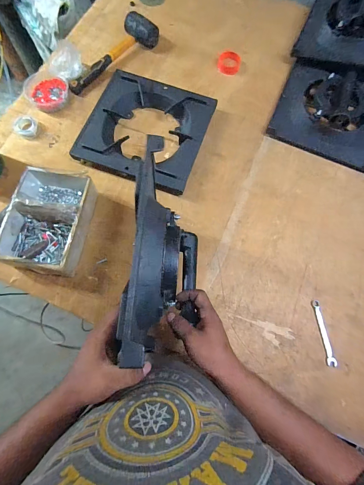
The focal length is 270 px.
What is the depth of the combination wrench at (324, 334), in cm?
59.5
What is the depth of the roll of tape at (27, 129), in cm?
70.8
